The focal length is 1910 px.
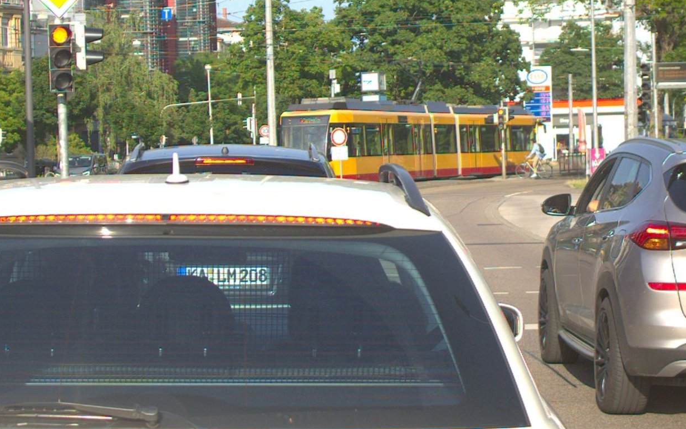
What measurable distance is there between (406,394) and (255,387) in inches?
11.4

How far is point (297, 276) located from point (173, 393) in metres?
0.43

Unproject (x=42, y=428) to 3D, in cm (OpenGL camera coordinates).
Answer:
(-51, -36, -325)

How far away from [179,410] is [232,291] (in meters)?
0.41

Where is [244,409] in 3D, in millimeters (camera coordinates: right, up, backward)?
(-168, -331, -3267)

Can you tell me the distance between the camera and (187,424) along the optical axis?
334cm

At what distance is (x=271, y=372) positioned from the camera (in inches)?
137

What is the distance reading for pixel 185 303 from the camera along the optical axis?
138 inches

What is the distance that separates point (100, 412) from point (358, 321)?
50cm

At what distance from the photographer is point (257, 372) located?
3.43 meters

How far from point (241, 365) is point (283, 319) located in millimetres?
150

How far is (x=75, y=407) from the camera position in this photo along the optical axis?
325 cm

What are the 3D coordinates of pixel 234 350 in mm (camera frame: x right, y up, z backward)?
(-208, -259, -3658)

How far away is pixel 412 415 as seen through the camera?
3388 mm

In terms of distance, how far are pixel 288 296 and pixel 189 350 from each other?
28 cm

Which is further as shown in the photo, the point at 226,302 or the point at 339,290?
the point at 339,290

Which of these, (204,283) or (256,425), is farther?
(204,283)

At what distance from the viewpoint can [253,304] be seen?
3556 millimetres

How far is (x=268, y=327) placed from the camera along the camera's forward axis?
11.6 ft

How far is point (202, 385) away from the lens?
333 centimetres

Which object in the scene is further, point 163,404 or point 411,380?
point 411,380
